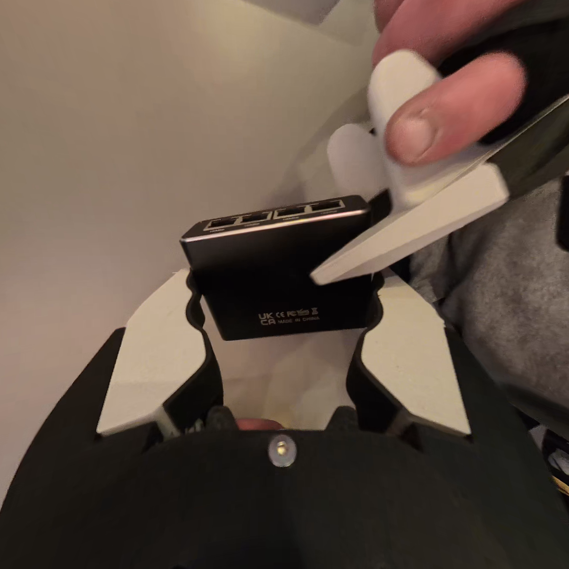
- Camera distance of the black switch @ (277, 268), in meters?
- About 0.110 meters.
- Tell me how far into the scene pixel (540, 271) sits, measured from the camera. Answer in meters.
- About 0.218 meters.
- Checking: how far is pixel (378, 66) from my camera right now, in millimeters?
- About 74 millimeters.
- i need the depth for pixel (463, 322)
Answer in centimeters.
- About 28.0 centimeters.
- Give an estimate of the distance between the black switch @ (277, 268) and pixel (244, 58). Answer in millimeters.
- About 232 millimeters.
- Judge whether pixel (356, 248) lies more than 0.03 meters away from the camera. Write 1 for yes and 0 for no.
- 1
